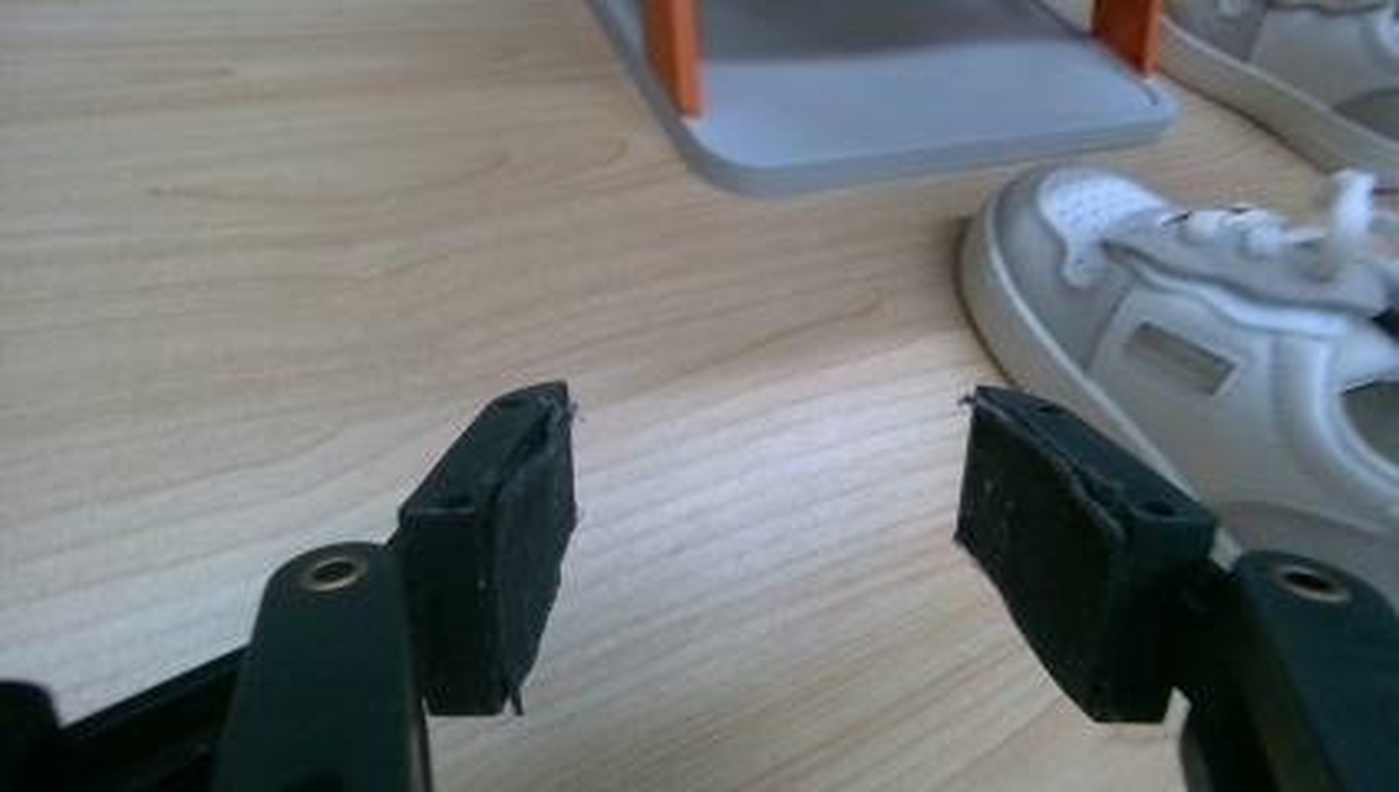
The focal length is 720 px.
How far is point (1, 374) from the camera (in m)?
0.161
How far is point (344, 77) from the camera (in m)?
0.246
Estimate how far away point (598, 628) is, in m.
0.152
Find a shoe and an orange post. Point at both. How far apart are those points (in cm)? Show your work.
Shoe: pixel (1196, 321), depth ≈ 16.9 cm
Orange post: pixel (1133, 47), depth ≈ 33.3 cm
Difference in the image plane ≈ 16.9 cm
Depth difference = 33.3 - 16.9 = 16.4 cm
Total distance = √(difference in the image plane² + depth difference²) = √(16.9² + 16.4²) = 23.5 cm
